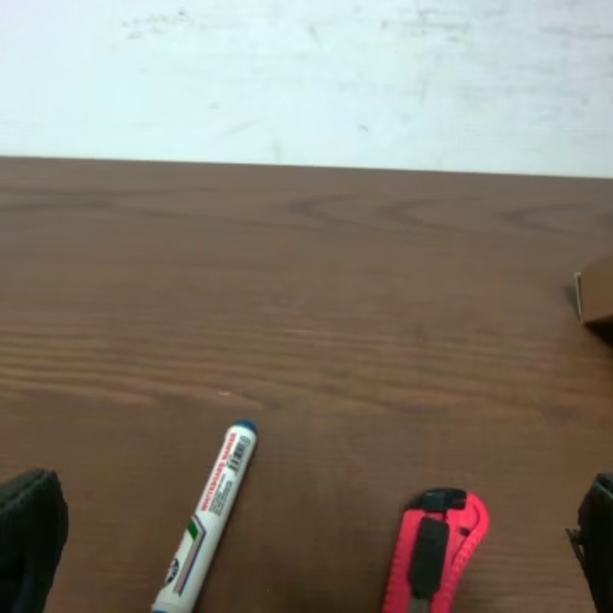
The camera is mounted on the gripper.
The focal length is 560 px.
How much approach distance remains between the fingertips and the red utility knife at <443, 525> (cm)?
11 centimetres.
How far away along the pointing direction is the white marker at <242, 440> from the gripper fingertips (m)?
0.15 metres.
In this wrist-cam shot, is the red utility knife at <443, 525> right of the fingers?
yes
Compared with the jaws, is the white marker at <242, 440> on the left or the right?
From what I can see, left.
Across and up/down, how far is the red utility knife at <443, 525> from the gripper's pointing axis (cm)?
Go 6 centimetres right and 12 centimetres down.
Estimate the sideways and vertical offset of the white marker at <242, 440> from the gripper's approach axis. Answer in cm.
It's 4 centimetres left and 11 centimetres down.
